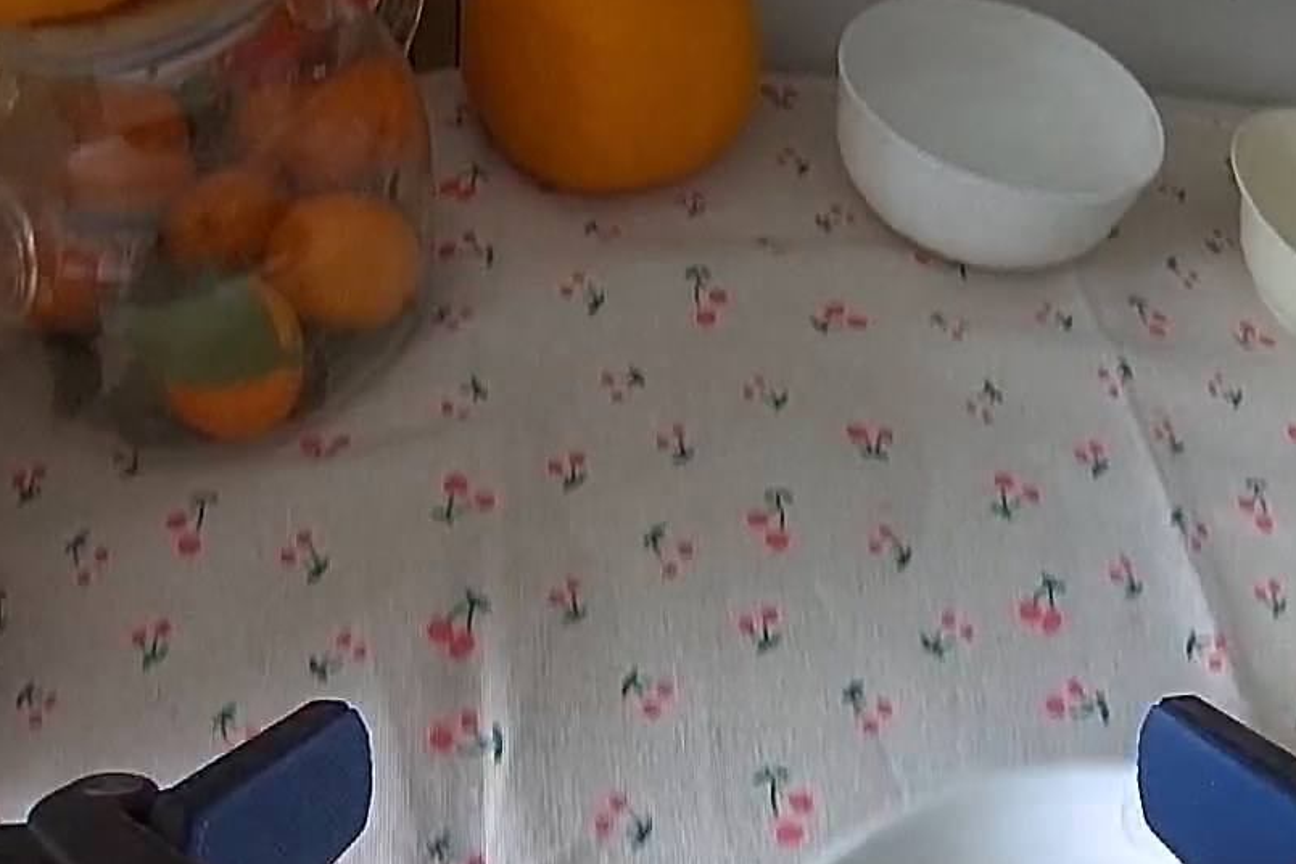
<question>After a vertical flip (top swapped with bottom), which half of the image would the jar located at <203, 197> be in, right or left?</question>
<answer>Left</answer>
<question>Compared with the left side of the image, does the right side show more or less of the white bowl located at <990, 132>?</question>
<answer>More</answer>
<question>If I poke the jar on its left side, will it slide toward the centre of the photo?</question>
<answer>Yes</answer>
